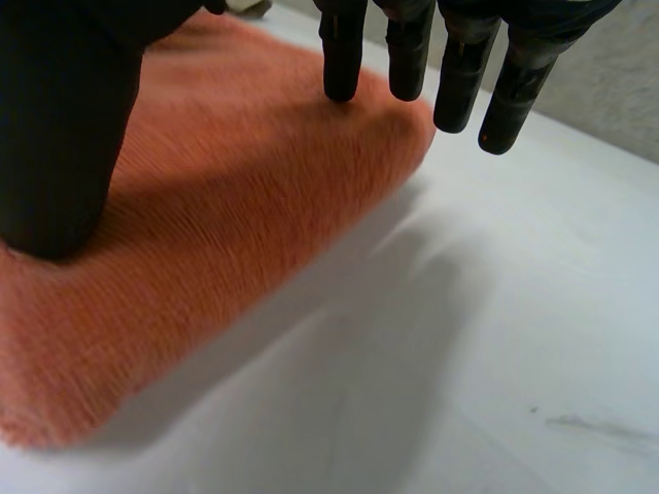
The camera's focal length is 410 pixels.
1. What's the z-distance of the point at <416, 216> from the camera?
23.2 centimetres.
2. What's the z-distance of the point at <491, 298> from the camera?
18.9 centimetres.
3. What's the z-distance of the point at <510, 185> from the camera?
30.4 centimetres.
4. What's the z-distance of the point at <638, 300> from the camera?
22.0 centimetres.
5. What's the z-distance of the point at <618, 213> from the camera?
31.8 centimetres.
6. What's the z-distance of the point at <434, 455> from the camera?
12.2 centimetres.
